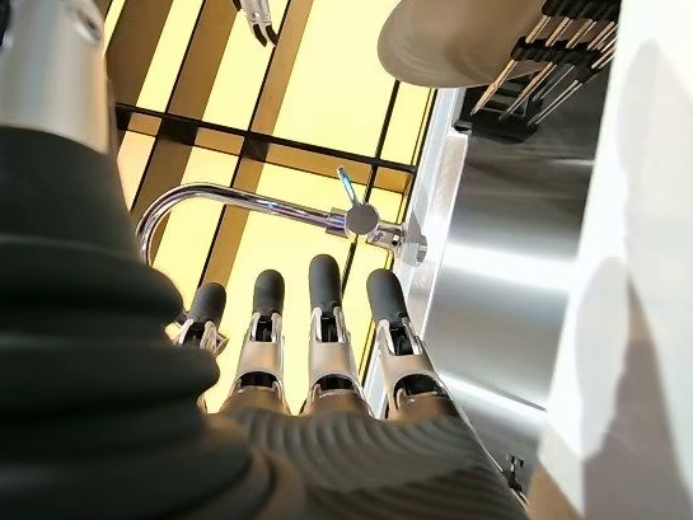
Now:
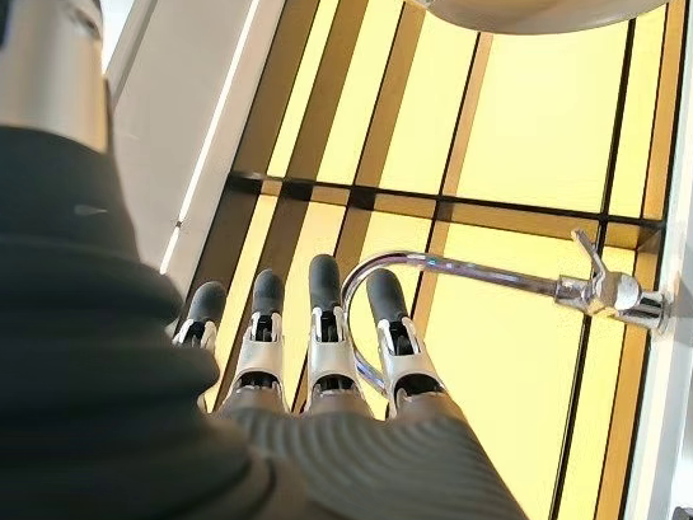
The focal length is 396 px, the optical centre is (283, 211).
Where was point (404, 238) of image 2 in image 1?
[221, 175]
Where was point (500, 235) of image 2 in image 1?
[303, 176]
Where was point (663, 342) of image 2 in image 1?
[398, 263]
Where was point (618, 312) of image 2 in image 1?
[368, 239]
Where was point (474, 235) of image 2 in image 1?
[283, 175]
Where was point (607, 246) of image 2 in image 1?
[376, 187]
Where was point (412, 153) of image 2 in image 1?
[234, 88]
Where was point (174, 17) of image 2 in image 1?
out of view
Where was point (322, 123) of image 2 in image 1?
[143, 42]
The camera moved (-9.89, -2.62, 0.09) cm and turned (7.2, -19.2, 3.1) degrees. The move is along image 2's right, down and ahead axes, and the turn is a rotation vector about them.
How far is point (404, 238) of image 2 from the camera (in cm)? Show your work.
Match in image 1: (221, 175)
Lens distortion: small
Corrected for the turn = (221, 175) rotated by (-7.2, 19.2, -3.1) degrees = (355, 225)
Disparity in x = 355 - 404 = -49 px
Pixels from centre = 355 - 283 = 72 px
Depth = (focal length * move right - pixels from centre * move ahead) / disparity = (396 * (-9.89) - 72 * 0.09) / (-49) = (-3916.44 - 6.48) / (-49) = -3922.92 / (-49) = 80.1 cm
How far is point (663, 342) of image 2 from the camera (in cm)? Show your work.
Match in image 1: (398, 263)
Lens distortion: too large to triangulate
Estimated depth ≈ 48.4 cm
